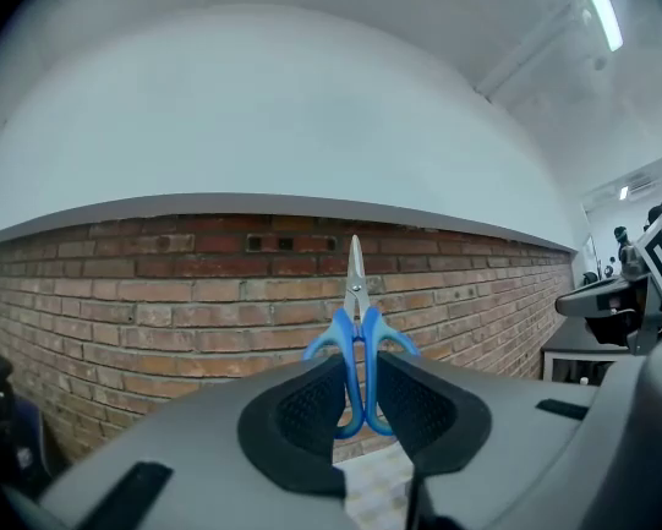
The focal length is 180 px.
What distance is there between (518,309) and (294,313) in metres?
1.06

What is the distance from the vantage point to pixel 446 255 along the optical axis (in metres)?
0.59

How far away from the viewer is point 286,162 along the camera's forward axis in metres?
0.35

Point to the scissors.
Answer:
(355, 328)

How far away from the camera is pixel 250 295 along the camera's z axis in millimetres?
424

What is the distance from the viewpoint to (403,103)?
20.15 inches

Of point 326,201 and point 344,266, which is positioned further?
point 344,266

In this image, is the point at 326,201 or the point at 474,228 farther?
the point at 474,228

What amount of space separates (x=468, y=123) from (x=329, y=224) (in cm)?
90.5

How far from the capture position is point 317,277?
0.47 m

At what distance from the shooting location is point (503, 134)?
0.79 meters

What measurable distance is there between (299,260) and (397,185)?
304mm

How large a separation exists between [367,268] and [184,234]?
491 millimetres

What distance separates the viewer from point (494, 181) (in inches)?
22.40

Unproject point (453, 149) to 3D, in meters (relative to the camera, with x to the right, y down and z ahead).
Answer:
(0.433, -0.427, 0.522)

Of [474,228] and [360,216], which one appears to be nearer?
[360,216]

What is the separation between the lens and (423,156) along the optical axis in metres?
0.46

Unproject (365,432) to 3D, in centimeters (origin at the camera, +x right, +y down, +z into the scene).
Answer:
(8.1, 46.5, 40.1)
